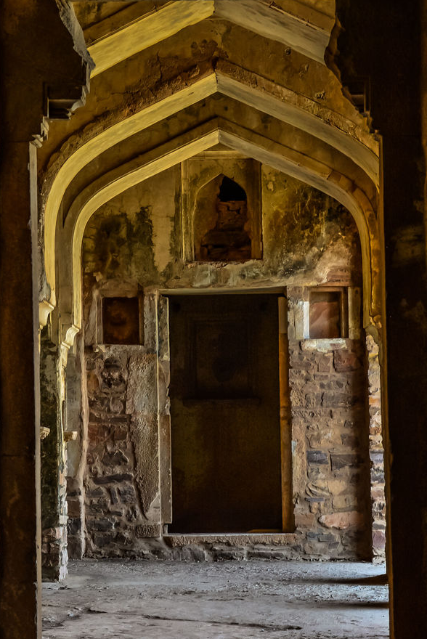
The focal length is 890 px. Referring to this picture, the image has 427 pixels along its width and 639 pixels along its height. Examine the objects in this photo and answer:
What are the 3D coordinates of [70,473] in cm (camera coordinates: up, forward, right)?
(-149, 857, -139)

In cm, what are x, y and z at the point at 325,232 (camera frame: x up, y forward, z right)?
(88, 900, 113)

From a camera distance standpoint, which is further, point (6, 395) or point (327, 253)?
point (327, 253)

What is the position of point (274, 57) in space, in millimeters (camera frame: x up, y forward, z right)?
(1995, 6828, 468)

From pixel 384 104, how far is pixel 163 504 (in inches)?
255

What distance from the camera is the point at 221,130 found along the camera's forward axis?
26.0 ft

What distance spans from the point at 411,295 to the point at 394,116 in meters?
0.65

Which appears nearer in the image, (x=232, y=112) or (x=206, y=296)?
(x=232, y=112)

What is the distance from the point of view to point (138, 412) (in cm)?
899

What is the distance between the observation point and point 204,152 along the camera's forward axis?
30.0 ft

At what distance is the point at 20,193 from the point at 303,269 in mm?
6081

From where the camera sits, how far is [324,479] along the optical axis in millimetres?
8849

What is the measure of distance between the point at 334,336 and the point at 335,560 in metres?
2.25

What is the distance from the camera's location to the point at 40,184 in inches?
273

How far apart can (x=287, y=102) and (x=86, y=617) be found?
4.03m

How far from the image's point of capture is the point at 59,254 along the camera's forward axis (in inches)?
311

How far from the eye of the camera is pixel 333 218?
29.5 ft

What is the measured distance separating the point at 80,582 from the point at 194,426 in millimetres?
4084

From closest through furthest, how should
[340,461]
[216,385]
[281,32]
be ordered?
[281,32]
[340,461]
[216,385]

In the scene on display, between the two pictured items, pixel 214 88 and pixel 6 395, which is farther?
pixel 214 88

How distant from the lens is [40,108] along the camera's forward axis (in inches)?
127

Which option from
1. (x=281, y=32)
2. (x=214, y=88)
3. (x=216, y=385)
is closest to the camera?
(x=281, y=32)

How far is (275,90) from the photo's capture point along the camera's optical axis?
682 centimetres
